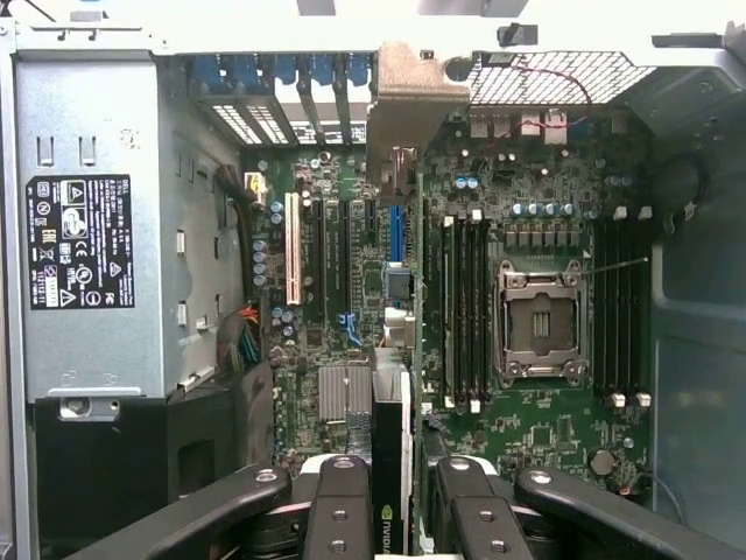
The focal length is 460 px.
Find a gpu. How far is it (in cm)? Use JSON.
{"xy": [391, 461], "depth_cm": 11.8}
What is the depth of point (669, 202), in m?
0.345
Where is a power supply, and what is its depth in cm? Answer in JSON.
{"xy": [88, 233], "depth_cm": 21.9}
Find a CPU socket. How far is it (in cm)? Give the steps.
Pixel: (539, 321)
Edge pixels: (540, 273), (540, 377)
Size in the image = 377 - 273 = 104 px
Real size ≈ 8.3 cm
Distance from the camera = focal length × real size / size in the image = 460 × 8.3 / 104 = 36.7 cm
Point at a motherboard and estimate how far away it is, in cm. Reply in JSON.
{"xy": [548, 438], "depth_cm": 37.3}
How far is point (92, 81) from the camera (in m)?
0.218
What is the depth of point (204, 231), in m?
0.285
